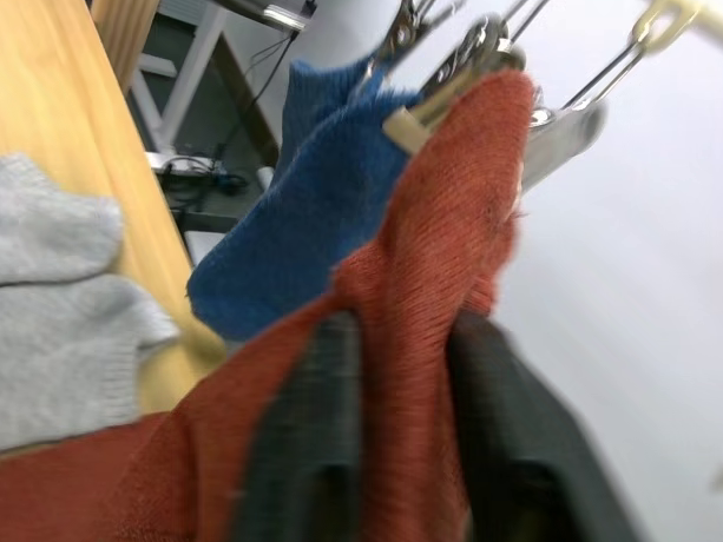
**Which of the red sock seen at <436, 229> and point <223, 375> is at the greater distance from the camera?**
point <223, 375>

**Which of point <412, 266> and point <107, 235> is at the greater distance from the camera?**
point <107, 235>

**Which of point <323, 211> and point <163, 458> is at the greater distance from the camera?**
point <323, 211>

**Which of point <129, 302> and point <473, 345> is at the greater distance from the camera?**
point <129, 302>

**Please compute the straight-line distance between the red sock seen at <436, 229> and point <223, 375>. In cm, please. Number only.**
6.1

